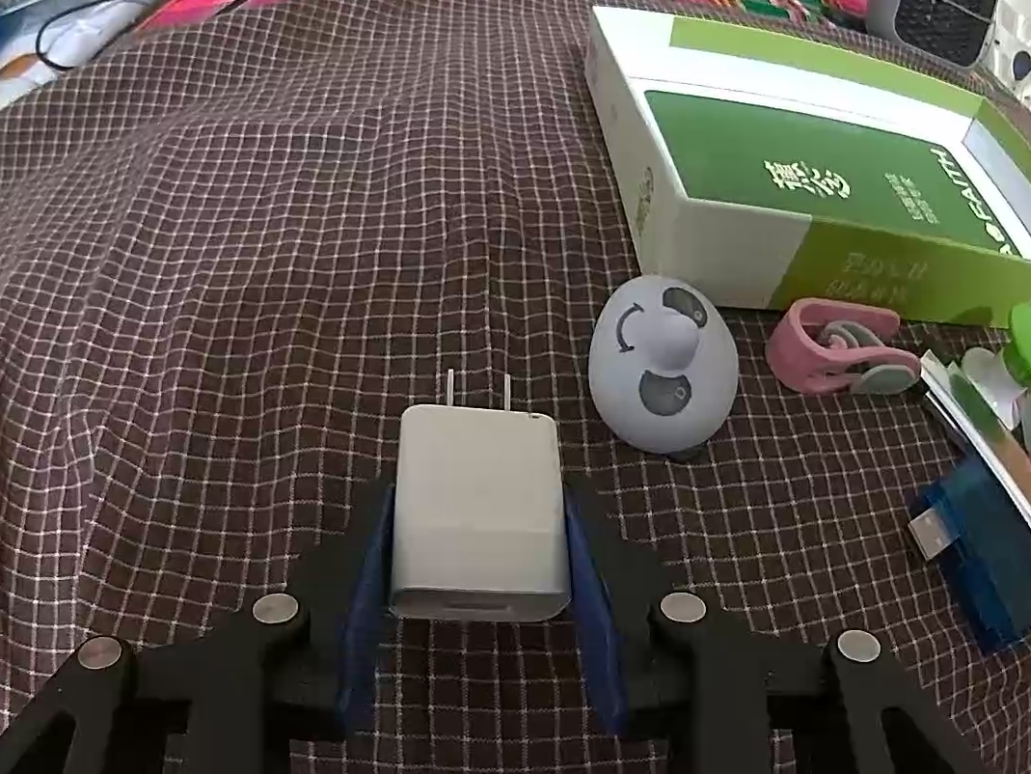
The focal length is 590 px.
In the picture, is the white charger plug further left or further right than the grey-blue egg-shaped gadget?
left
Is the white charger plug too wide for a parallel gripper with a 10 millimetres stroke? Answer yes or no.
yes
